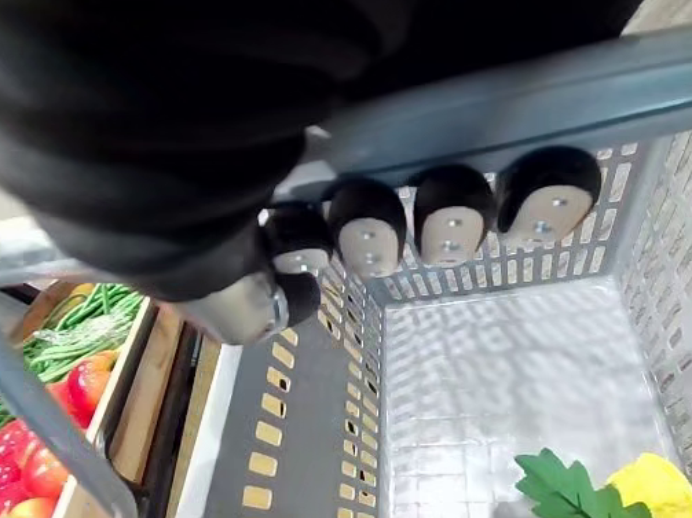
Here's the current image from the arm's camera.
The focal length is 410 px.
> Tell me the distance from the camera to the spot at pixel [301, 253]. Answer in millimetres.
94 millimeters.
> What distance separates the spot at pixel [588, 230] from the camera, in millimetres?
327 millimeters.
> I'd like the distance from the camera to the spot at pixel [19, 385]. Answer in millimetres.
127 millimeters.
> What's the length of the vector from the spot at pixel [398, 142] to the spot at pixel [19, 385], in millimetres?
132 millimeters.
> Need depth of the spot at pixel [205, 215] from the camera. Answer in millimetres.
64 millimeters.
> How far is the spot at pixel [131, 231] from me, looking through this camera, in millimetres?
63 millimeters.
> What's the camera's distance to the spot at pixel [398, 142], in millimetres?
84 millimeters.
> Let me check the distance from the spot at pixel [205, 215] to the spot at pixel [131, 231]. Answer in millimetres.
11 millimeters.
